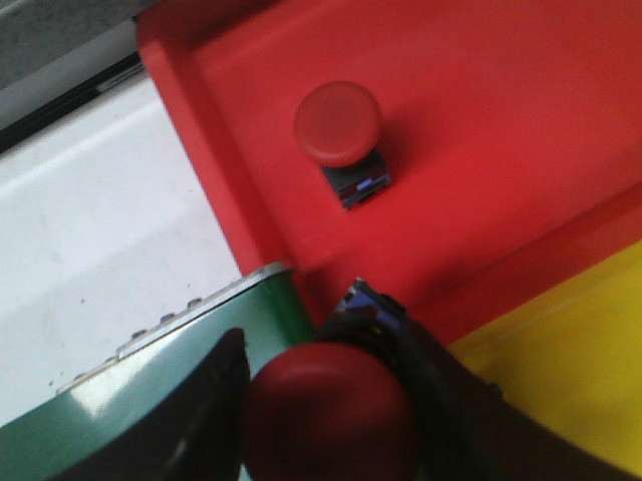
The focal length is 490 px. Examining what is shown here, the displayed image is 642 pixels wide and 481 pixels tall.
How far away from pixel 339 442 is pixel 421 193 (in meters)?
0.198

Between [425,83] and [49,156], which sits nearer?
[425,83]

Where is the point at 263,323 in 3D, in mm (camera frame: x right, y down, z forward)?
(-22, 39, 202)

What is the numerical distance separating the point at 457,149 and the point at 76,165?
9.23 inches

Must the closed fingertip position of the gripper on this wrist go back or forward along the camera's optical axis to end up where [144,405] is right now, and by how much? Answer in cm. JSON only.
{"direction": "forward", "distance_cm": 8.5}

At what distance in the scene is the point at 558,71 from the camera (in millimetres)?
275

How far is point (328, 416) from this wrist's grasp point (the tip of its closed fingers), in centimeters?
2.7

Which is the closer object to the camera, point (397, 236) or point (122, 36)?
point (397, 236)

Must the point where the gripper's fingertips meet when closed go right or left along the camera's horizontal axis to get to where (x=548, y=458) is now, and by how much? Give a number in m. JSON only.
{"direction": "right", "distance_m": 0.026}

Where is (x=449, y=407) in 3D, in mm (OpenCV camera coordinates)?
(21, 28, 78)

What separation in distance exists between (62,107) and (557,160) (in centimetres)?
30.2

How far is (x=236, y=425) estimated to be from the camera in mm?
93

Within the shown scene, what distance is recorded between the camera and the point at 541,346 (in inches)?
9.73

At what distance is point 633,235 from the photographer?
22.4 cm

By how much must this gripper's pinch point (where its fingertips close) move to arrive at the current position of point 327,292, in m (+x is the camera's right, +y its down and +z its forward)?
(0.002, 0.002, 0.150)

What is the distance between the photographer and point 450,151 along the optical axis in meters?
0.275

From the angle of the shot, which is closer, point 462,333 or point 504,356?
point 462,333

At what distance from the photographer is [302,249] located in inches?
10.86

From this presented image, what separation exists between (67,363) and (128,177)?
4.51 inches

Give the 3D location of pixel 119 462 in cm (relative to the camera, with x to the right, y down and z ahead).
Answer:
(-2.6, 3.1, 6.5)

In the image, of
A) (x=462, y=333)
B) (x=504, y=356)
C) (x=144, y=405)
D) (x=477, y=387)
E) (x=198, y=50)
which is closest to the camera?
(x=477, y=387)

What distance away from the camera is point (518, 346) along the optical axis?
248 mm

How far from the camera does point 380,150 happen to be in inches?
11.10

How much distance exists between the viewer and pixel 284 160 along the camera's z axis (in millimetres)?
292

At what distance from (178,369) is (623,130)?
250 millimetres

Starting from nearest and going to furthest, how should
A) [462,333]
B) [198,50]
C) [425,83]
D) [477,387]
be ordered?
[477,387]
[462,333]
[425,83]
[198,50]

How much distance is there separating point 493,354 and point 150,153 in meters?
0.229
